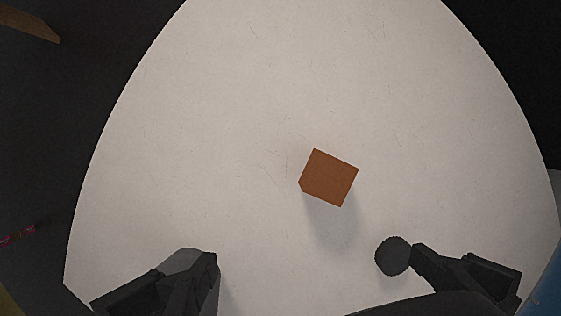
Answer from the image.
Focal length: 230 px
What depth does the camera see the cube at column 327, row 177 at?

7.4 inches

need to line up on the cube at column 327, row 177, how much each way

0.8 inches right, 1.1 inches up

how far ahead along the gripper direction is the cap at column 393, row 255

4.0 inches

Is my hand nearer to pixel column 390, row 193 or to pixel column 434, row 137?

Pixel column 390, row 193

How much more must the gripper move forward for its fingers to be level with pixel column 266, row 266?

4.7 inches

